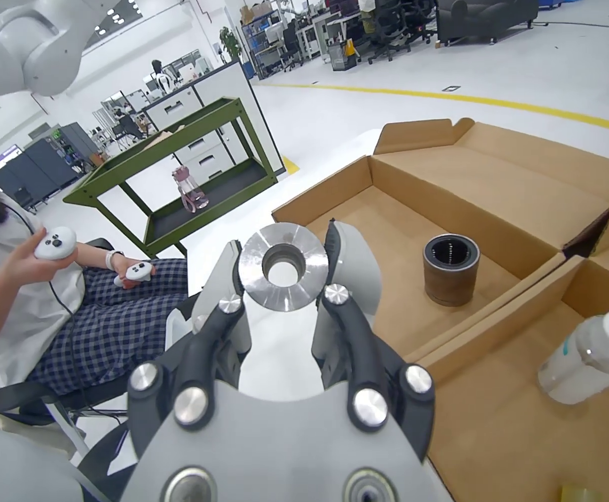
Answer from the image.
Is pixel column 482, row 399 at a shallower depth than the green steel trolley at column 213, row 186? Yes.
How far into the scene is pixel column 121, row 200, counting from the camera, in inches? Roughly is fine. 124 inches from the camera.
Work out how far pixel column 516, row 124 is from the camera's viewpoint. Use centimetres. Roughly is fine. Maybe 140 centimetres.
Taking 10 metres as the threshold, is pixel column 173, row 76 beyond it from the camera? No.
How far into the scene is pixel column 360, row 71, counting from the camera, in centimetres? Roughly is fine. Maybe 342 centimetres.
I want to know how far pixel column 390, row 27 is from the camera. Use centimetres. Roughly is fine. I'd estimate 309 centimetres.
